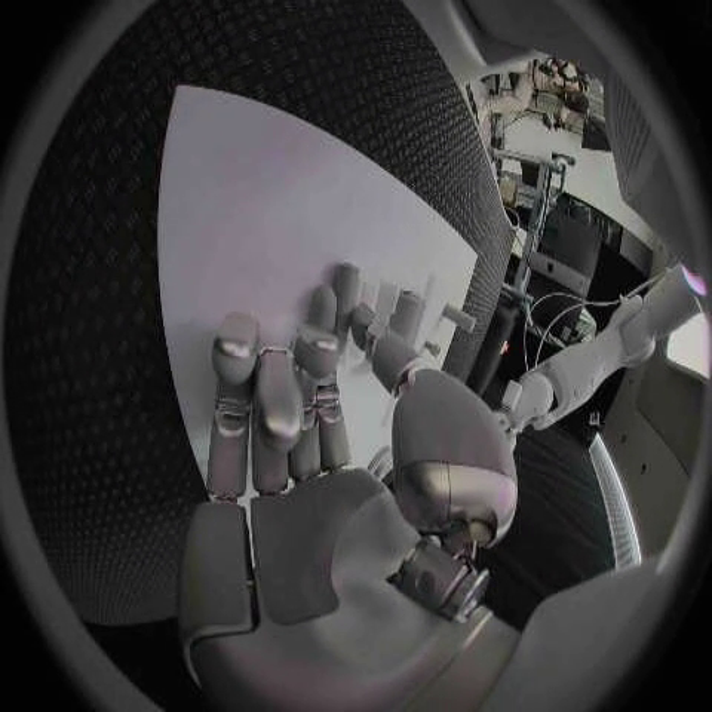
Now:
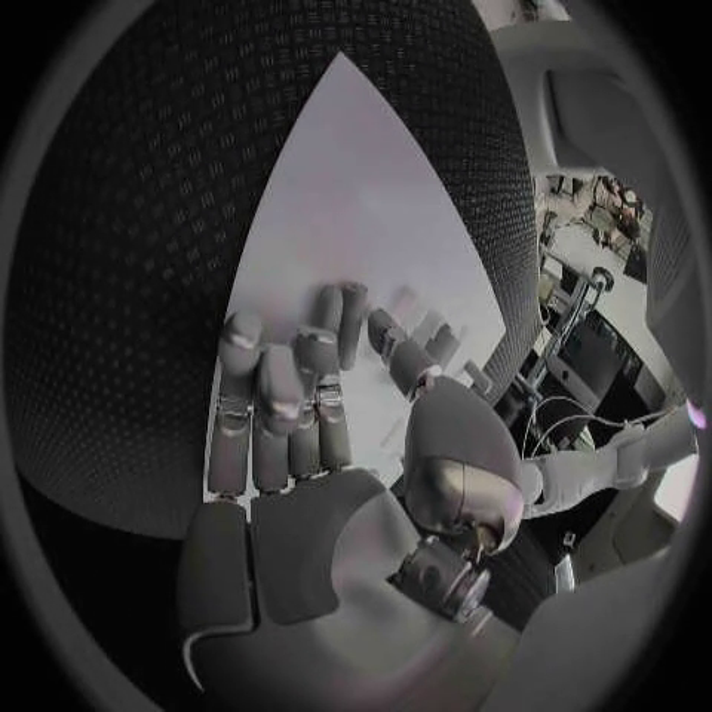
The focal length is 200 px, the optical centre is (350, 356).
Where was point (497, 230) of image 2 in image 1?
[438, 163]
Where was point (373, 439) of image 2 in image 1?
[372, 424]
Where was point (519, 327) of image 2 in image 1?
[491, 245]
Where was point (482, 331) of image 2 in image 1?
[453, 268]
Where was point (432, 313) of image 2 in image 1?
[385, 285]
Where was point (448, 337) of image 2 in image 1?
[411, 305]
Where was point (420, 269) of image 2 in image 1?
[360, 249]
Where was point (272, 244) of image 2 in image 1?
[195, 321]
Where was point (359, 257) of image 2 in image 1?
[287, 278]
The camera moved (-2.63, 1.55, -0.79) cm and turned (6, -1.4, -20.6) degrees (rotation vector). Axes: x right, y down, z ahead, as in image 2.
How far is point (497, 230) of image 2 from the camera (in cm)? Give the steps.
Match in image 1: (438, 163)
Lens distortion: too large to triangulate
Depth ≈ 17.0 cm
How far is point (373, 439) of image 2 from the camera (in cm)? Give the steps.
Match in image 1: (372, 424)
Lens distortion: too large to triangulate
Depth ≈ 24.8 cm
